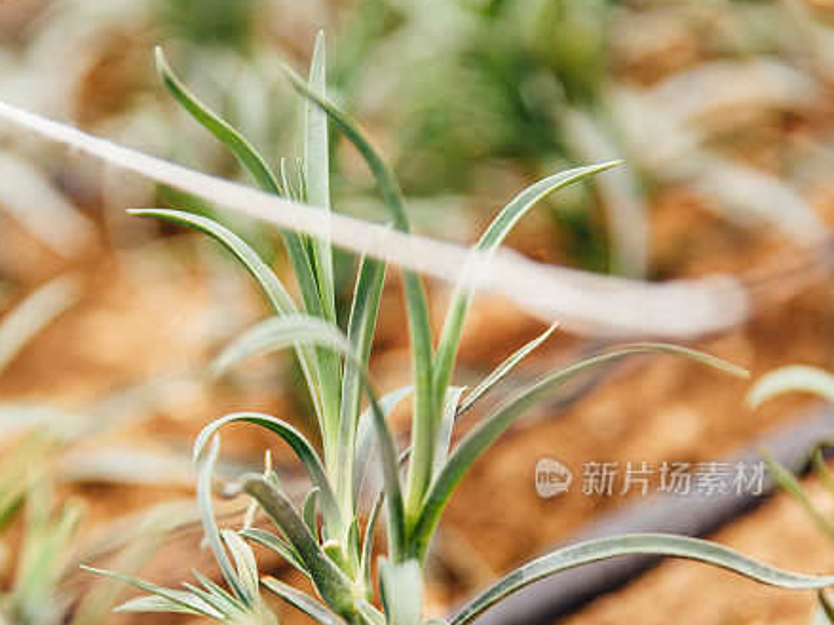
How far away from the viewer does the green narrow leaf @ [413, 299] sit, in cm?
Maybe 30.3 cm.
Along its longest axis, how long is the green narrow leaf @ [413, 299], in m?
0.073 m end to end.
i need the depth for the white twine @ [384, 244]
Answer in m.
Roughly 0.294 m.
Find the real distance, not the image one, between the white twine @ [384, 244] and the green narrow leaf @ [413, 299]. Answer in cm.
Best guess: 1.2 cm.
